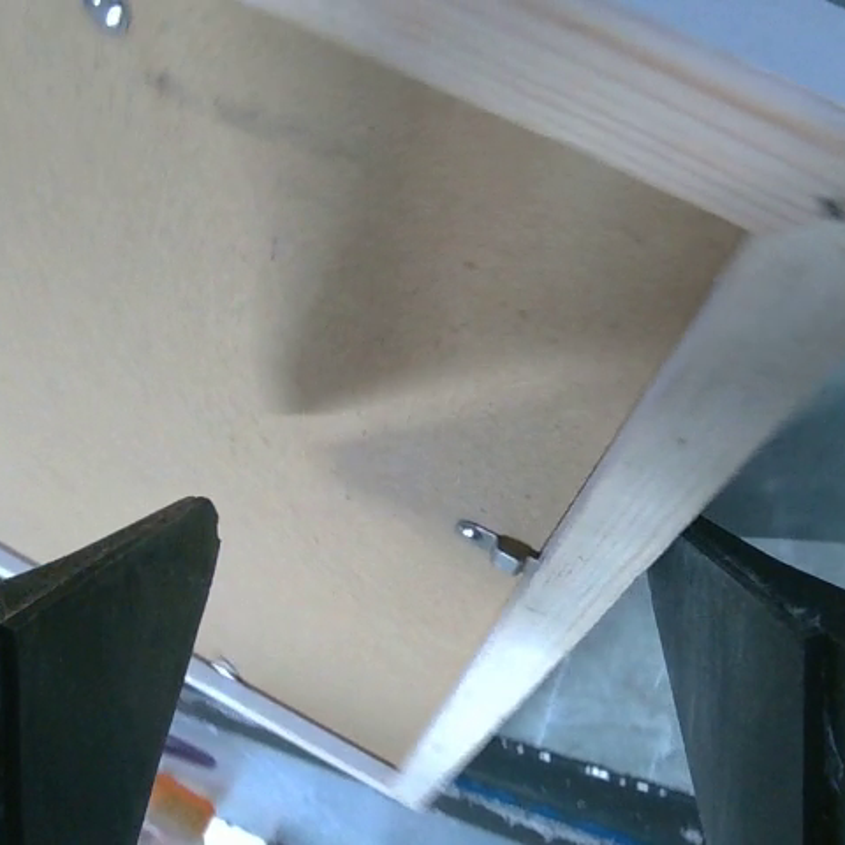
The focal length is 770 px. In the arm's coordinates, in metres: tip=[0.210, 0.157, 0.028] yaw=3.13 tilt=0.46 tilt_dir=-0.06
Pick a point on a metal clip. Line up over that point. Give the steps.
Metal clip: at (495, 546)
Spot straight below the gripper: (447, 487)
Offset right in the image ≈ 0.010 m
Offset up in the image ≈ -0.015 m
Image right, in the arm's axes = (cos(yaw), sin(yaw)) = (cos(3.13), sin(3.13)) = (-1.000, 0.012)
Image up, in the arm's axes = (-sin(yaw), cos(yaw)) = (-0.012, -1.000)
Move = offset right × image right + offset up × image up = 0.010 × (-1.000, 0.012) + (-0.015) × (-0.012, -1.000) = (-0.010, 0.015) m
Target = tip + move = (0.210, 0.157) + (-0.010, 0.015) = (0.200, 0.172) m
Length of the move = √((-0.010)² + 0.015²) = 0.018 m
Lined up already (within 0.02 m)? 0.018 < 0.02, so yes
